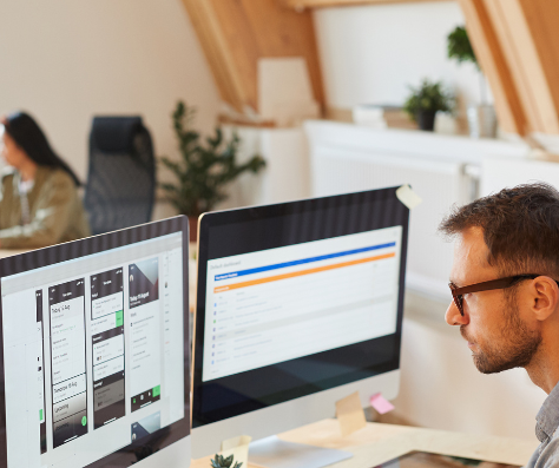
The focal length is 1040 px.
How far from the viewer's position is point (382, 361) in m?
2.23

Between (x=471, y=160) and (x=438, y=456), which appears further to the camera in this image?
(x=471, y=160)

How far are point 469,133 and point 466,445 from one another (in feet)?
8.51

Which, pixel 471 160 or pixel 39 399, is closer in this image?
pixel 39 399

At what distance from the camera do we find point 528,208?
1467 millimetres

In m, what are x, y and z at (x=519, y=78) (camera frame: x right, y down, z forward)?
(0.86, -0.56, 3.85)

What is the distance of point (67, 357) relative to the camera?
147 centimetres

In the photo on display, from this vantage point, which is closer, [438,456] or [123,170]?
[438,456]

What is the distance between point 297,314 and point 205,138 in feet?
14.6

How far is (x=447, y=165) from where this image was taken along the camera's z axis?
458 centimetres

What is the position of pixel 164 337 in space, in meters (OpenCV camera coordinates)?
(-0.19, 0.17, 1.70)

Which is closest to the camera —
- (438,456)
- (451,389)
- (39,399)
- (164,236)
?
(39,399)

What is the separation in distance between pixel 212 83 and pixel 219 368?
4.89m

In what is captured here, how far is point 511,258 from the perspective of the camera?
57.3 inches

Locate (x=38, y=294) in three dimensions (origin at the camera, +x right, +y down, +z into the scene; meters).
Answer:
(-0.33, 0.08, 1.40)

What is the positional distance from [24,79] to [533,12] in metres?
3.34

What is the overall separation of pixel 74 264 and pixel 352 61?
441 centimetres

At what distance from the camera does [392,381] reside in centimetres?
226

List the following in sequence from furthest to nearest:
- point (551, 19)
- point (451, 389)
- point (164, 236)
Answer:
point (451, 389) → point (551, 19) → point (164, 236)

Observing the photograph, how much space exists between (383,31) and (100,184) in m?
1.60

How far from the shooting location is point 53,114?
609 cm

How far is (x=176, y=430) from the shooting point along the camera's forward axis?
1.74 m

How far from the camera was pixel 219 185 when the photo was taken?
6291 mm
